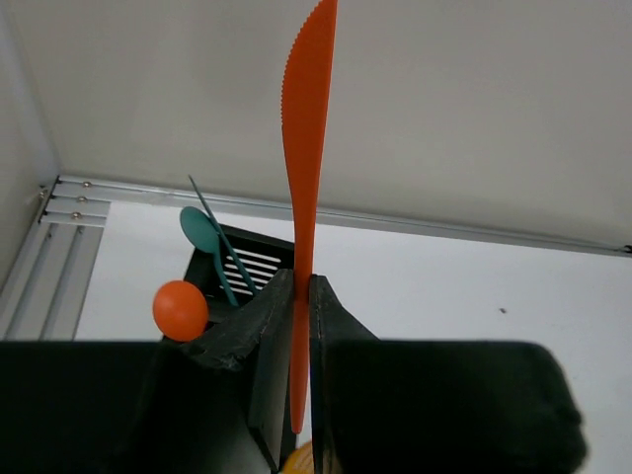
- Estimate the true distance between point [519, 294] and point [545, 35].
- ~387 mm.
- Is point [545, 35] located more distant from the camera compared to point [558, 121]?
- No.
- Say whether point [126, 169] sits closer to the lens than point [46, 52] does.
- No.
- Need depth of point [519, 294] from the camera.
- ~641 mm.
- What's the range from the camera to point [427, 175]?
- ~631 mm.
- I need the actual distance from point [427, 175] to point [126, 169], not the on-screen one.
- ~458 mm.
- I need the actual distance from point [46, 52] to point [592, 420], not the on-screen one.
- ~804 mm.
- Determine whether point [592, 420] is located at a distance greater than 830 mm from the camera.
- No.
